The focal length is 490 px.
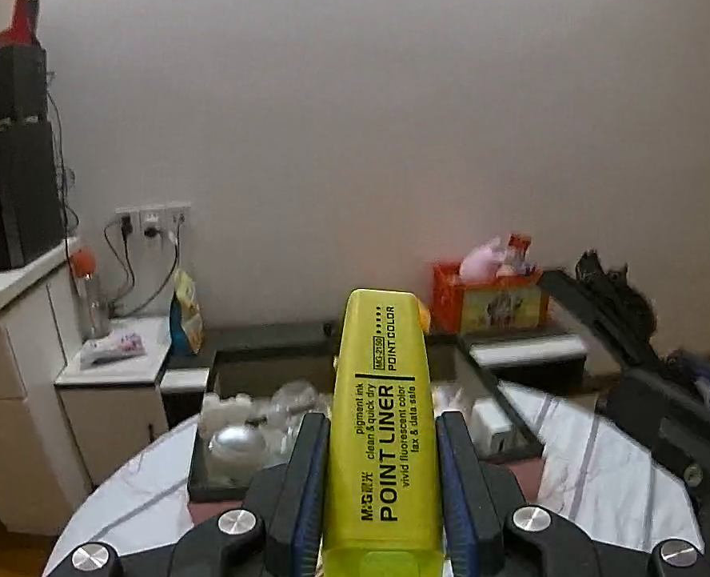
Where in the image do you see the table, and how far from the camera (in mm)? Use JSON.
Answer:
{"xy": [614, 477], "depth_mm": 374}

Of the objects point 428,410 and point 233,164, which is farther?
point 233,164

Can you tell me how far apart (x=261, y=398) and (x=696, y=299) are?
197.0 cm

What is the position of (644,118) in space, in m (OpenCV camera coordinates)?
(1.030, -0.617, 1.472)

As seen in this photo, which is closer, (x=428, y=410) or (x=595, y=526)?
(x=428, y=410)

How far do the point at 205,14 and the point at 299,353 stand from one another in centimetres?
114.1

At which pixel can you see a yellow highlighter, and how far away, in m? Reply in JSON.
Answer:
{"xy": [384, 477], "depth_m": 0.099}

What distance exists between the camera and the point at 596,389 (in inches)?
51.30

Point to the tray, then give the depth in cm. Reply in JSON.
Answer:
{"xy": [309, 358], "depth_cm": 54.0}

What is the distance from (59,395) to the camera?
43.05 inches

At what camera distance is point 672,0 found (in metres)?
1.332

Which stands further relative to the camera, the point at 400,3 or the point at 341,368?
the point at 400,3

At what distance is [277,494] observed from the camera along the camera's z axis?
3.55 inches

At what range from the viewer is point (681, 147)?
4.991 feet

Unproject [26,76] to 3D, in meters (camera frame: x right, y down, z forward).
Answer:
(-0.867, -0.558, 0.996)

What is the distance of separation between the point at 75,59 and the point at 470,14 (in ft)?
3.914

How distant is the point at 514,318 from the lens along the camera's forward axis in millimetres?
1384

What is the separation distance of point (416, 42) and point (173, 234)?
90.5cm

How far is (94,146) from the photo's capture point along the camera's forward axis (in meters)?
1.272

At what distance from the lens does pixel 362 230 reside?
1.466m
